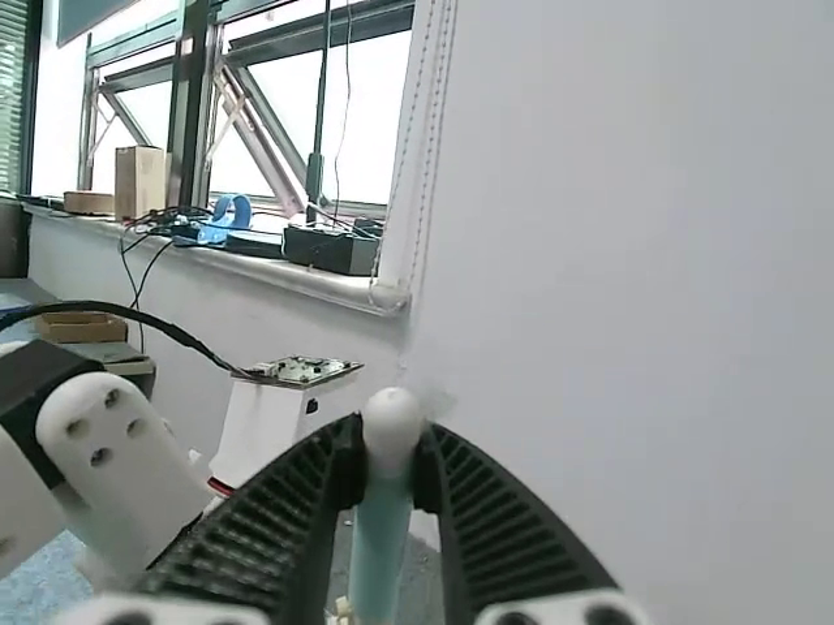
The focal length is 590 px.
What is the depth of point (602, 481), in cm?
50.2
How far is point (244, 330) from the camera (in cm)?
91.0
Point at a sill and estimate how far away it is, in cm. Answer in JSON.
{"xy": [250, 272], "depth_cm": 83.3}
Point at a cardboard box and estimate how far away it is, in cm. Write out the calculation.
Location: (141, 182)
Edges: (140, 146), (140, 216)
Apparent span = 216 - 146 = 70 px
Physical span: about 13.8 cm
Depth = focal length * physical span / apparent span = 590 * 13.8 / 70 = 116.3 cm
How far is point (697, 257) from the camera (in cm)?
44.8
